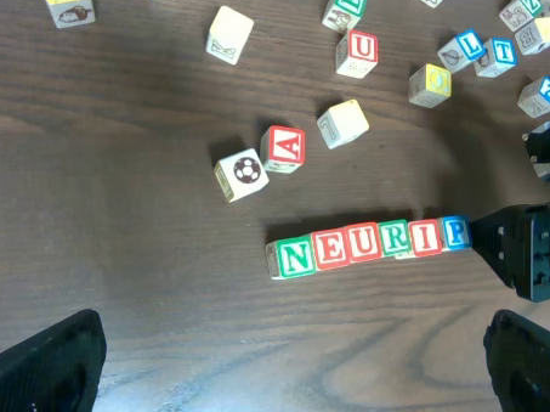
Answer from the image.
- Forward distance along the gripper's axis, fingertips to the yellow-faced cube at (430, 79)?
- 12.8 in
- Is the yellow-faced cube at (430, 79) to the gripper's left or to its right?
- right
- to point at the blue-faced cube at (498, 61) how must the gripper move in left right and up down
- 8.8 in to the right, 0.6 in up
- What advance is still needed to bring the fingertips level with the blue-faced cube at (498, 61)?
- 14.7 in
